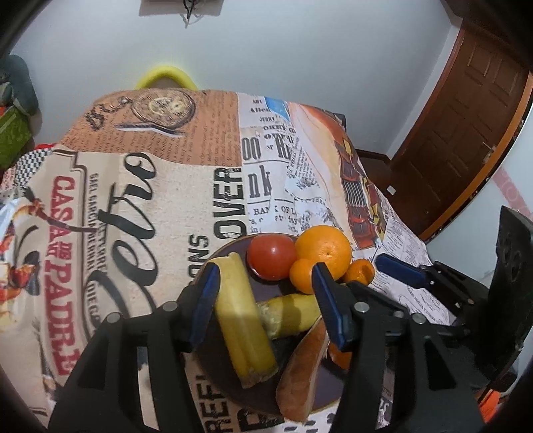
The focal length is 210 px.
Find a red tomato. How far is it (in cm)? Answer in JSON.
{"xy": [270, 254], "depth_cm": 18.2}
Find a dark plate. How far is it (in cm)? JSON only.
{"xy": [213, 357], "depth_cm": 12.9}
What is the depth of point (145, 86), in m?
0.768
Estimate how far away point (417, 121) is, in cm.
143.3
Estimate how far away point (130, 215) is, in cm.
19.8
